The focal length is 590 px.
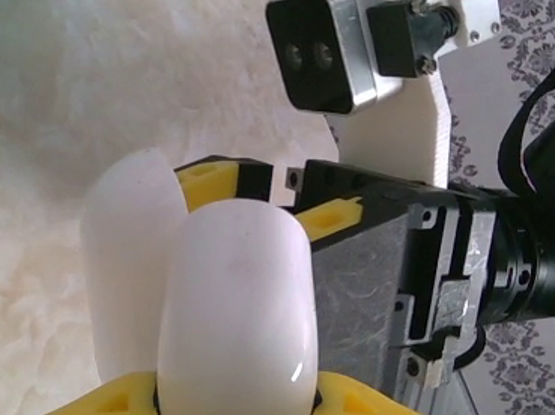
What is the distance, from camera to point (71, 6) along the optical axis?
1.083 ft

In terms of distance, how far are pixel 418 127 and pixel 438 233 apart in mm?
46

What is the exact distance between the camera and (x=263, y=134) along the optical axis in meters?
0.490

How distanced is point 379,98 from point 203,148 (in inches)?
9.03

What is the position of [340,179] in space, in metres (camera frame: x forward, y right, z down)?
(0.207, 0.021, -0.010)

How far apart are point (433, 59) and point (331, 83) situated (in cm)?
3.3

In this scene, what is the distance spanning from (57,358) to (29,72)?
143 mm

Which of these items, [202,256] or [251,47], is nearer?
[202,256]

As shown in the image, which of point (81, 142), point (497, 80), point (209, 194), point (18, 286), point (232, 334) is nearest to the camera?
point (232, 334)

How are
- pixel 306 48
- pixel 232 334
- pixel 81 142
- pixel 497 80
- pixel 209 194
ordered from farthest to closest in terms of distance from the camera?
1. pixel 497 80
2. pixel 81 142
3. pixel 209 194
4. pixel 306 48
5. pixel 232 334

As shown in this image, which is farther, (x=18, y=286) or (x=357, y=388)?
(x=18, y=286)

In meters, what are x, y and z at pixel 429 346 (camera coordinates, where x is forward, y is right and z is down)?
(0.185, 0.046, 0.042)

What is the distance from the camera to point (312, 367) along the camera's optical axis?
7.6 centimetres

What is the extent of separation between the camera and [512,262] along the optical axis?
0.222 m

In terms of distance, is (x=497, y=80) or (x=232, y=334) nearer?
(x=232, y=334)

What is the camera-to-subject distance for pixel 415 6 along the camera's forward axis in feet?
0.586

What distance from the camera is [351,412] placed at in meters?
0.079

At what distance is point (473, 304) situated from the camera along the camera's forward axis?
0.597 feet

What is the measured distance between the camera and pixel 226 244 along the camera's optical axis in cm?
7.9

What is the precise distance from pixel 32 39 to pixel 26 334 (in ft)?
0.498

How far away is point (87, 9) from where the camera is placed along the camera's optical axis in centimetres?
34.2

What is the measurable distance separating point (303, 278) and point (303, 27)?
0.134 m

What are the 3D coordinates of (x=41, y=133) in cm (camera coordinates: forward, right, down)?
(28.8, -11.9, -3.7)
